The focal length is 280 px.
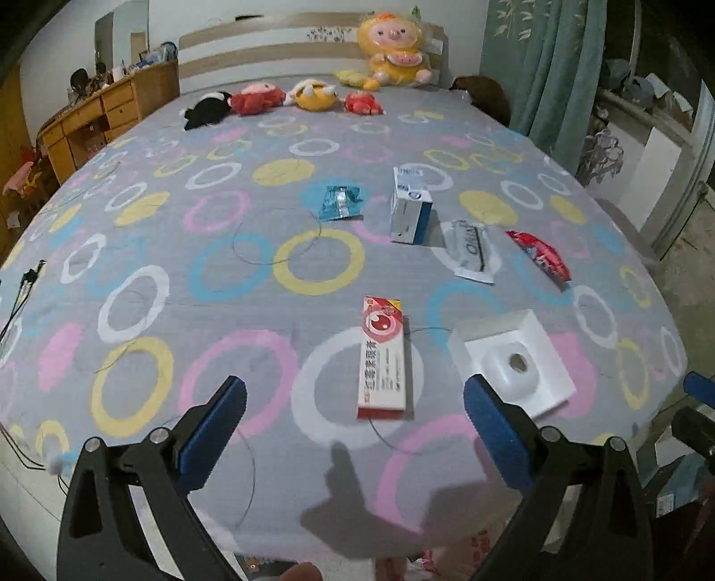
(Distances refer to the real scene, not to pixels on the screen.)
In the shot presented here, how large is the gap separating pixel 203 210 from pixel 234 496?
0.37m

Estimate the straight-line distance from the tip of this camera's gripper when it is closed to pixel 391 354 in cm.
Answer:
7.6

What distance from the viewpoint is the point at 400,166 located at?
46.3cm

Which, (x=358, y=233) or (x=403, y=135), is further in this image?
(x=403, y=135)

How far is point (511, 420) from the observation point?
2.87 inches

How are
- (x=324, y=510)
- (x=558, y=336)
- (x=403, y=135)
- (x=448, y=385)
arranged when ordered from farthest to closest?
(x=403, y=135) > (x=558, y=336) > (x=448, y=385) > (x=324, y=510)

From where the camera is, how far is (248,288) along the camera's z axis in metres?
0.26

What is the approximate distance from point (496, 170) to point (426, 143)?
180 mm

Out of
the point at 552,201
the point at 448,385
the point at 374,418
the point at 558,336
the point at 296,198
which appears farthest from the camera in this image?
the point at 552,201

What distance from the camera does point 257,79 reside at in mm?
1256

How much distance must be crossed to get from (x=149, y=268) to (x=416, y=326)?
32.0 cm

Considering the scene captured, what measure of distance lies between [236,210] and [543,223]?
1.671 ft

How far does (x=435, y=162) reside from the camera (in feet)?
1.62

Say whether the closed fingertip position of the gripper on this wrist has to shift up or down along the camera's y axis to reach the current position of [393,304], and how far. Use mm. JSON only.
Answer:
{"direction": "up", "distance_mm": 31}

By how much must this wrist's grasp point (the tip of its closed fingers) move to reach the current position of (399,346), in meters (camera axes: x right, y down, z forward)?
(0.034, 0.001, 0.076)

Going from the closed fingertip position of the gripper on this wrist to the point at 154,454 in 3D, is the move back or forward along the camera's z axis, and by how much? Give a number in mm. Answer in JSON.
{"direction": "back", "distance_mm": 78}

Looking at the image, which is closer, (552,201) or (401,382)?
(401,382)

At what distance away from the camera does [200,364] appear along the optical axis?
0.21 m

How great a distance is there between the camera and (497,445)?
0.07 m

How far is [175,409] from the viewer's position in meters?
0.18

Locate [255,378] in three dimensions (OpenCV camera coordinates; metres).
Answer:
(-0.080, 0.063, 0.206)

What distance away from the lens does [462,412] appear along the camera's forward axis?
19.8 cm

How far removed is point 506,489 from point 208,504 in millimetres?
233

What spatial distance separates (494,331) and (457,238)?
0.13 meters

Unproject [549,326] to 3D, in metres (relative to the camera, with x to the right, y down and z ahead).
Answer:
(0.226, 0.030, 0.260)

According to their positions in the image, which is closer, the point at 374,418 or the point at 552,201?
the point at 374,418

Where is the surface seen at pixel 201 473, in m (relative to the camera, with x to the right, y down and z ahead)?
(-0.048, 0.054, 0.063)
